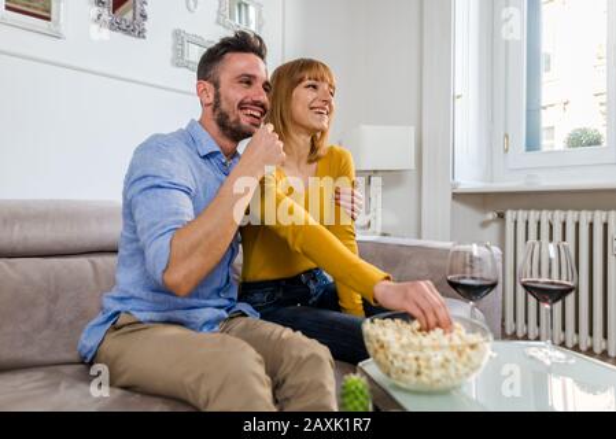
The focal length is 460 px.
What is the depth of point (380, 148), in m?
2.47
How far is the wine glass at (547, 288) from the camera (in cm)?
84.3
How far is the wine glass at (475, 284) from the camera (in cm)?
84.5
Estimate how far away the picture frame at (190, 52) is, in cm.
205.5
